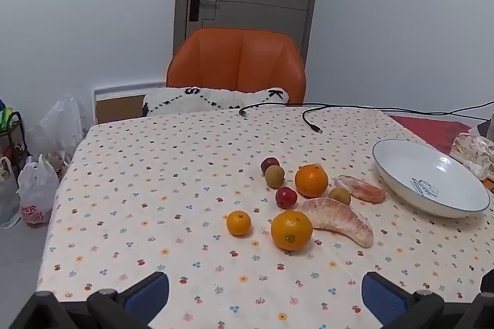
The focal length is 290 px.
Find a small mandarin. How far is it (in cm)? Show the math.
Pixel: (238, 223)
Endpoints: (238, 210), (238, 237)
Size in pixels = 237 - 210 = 27 px
Real size: about 2.6 cm
Distance = focal length * real size / size in pixels = 290 * 2.6 / 27 = 27.9 cm
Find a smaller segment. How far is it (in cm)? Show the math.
Pixel: (362, 188)
Endpoints: (333, 178), (384, 199)
Size in pixels = sqrt((384 - 333)^2 + (199 - 178)^2) = 55 px
Real size: about 7.5 cm
Distance = focal length * real size / size in pixels = 290 * 7.5 / 55 = 39.5 cm
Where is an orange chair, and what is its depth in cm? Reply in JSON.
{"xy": [236, 62], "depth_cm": 95.8}
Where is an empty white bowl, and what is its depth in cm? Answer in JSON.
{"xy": [429, 182], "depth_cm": 43.4}
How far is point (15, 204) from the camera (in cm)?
121.0
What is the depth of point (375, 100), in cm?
134.2
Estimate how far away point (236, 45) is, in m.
0.937
